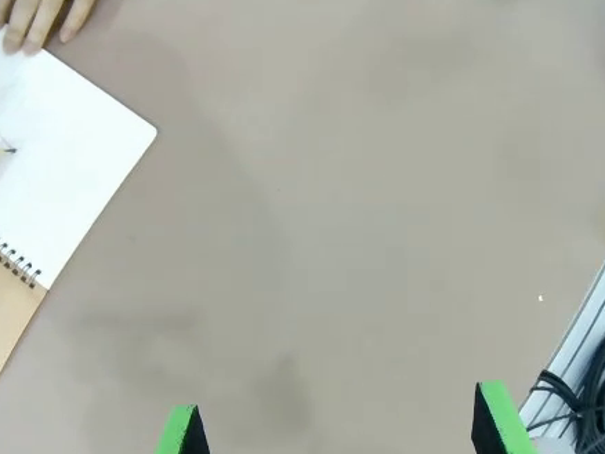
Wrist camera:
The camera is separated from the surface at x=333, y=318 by 37 centimeters.
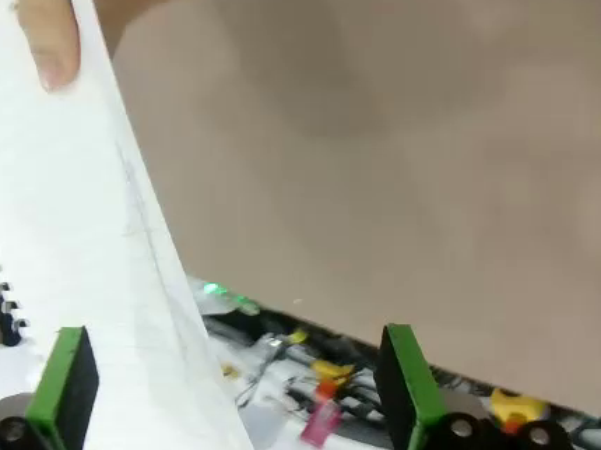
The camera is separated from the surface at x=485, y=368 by 45 centimeters.
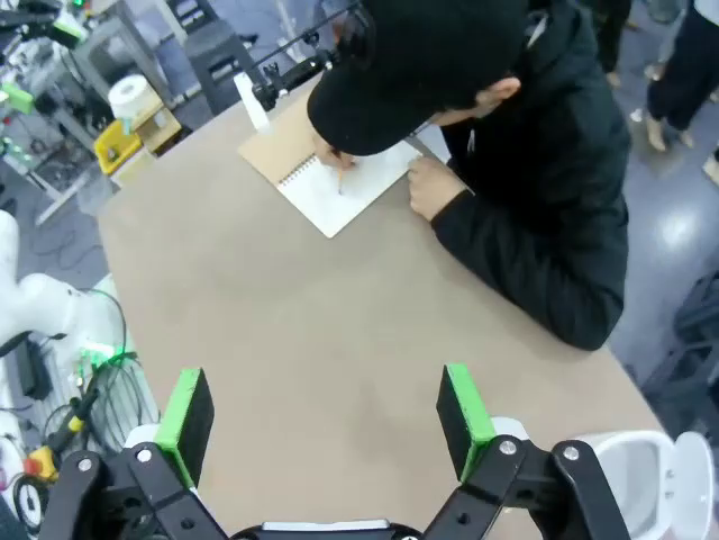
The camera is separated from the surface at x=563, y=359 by 50 centimeters.
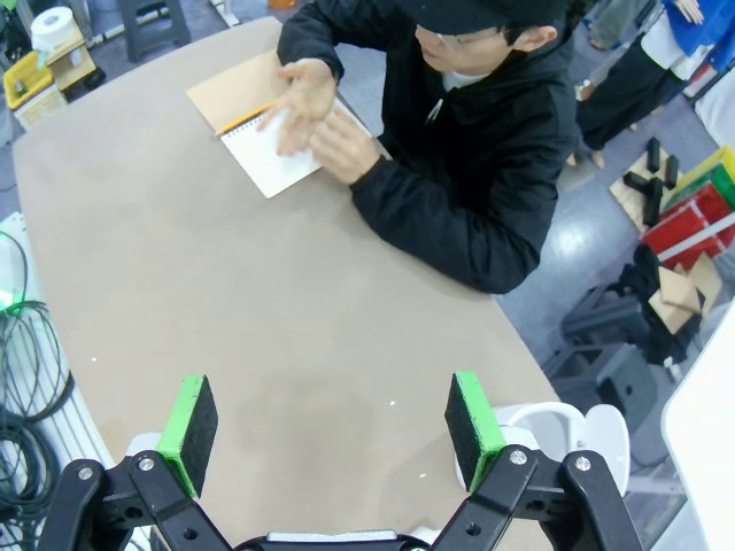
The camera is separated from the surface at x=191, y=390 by 12 centimeters.
